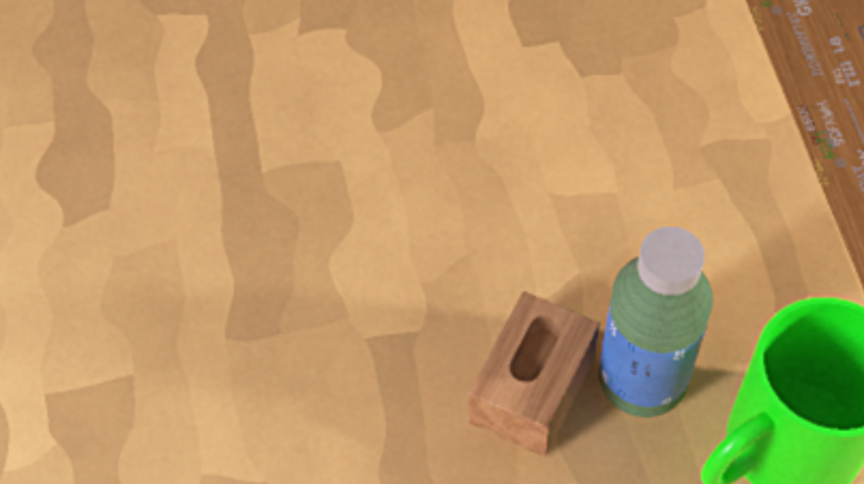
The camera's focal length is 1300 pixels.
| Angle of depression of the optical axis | 59° |
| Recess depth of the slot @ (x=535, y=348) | 0.7 in |
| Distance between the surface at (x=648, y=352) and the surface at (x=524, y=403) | 2.9 in |
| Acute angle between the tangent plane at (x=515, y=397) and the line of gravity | 89° |
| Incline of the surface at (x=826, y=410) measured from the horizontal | 1° |
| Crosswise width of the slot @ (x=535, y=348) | 0.7 in |
